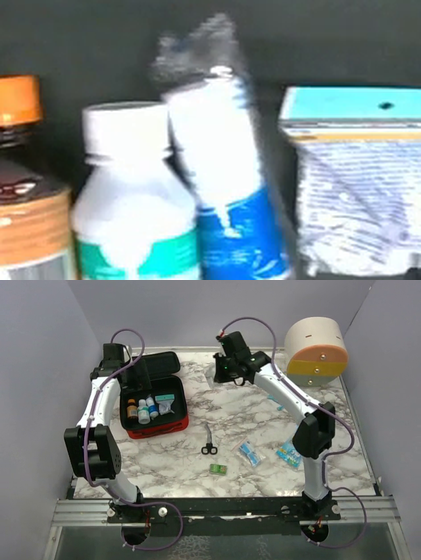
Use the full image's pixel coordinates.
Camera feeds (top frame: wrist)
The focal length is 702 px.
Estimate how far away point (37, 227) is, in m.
0.239
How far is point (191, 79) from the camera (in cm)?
25.4
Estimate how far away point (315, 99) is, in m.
0.255
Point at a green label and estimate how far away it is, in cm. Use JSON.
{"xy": [138, 252], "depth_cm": 24.3}
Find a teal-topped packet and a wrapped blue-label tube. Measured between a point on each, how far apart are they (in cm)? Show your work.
Teal-topped packet: at (385, 180), depth: about 26.5 cm
Wrapped blue-label tube: at (229, 199), depth: about 25.5 cm
Offset across the image: about 6.0 cm
Depth offset = 26.5 - 25.5 = 1.0 cm
Straight-line distance = sqrt(offset across the image^2 + depth offset^2) = sqrt(6.0^2 + 1.0^2) = 6.1 cm
